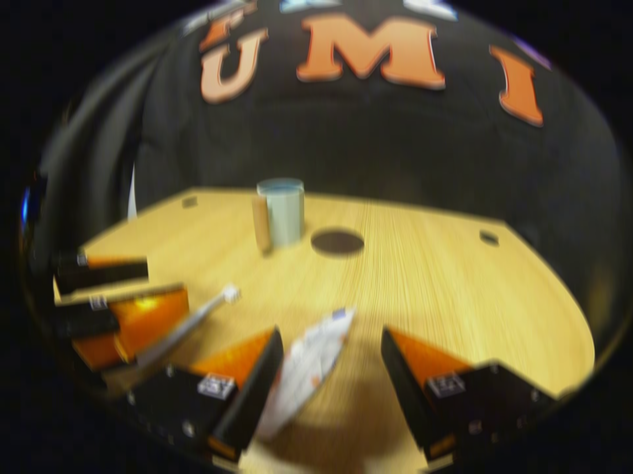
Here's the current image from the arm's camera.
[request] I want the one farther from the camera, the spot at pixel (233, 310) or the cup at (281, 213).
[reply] cup at (281, 213)
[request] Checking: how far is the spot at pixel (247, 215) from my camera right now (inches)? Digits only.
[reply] 18.2
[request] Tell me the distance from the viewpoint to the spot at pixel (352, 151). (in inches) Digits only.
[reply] 18.9
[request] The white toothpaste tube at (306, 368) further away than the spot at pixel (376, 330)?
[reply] no
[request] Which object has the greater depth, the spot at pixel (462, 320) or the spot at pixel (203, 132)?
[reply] spot at pixel (203, 132)
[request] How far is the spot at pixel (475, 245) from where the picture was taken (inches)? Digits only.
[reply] 13.3
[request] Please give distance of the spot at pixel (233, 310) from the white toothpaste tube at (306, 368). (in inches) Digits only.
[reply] 4.6
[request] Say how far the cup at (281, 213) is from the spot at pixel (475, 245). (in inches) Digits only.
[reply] 14.9
